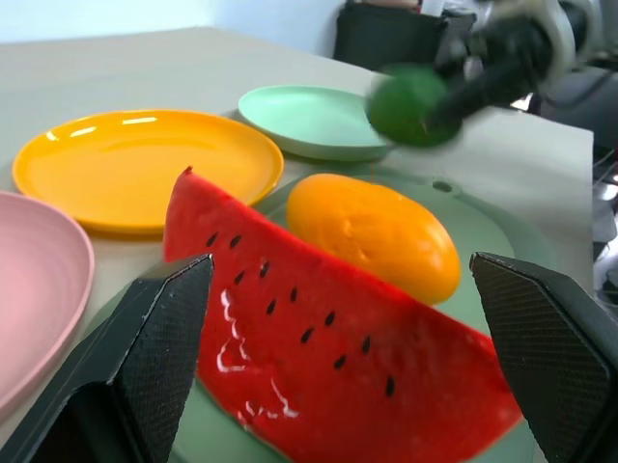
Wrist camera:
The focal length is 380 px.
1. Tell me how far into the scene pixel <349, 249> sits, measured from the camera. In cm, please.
20.6 centimetres.
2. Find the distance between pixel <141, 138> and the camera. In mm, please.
359 millimetres.
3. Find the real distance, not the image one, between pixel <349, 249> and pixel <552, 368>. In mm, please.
140 millimetres.
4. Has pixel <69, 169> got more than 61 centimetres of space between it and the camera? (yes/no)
No.
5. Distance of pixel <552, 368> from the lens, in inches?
2.7 inches.
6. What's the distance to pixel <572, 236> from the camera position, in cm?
31.4 centimetres.
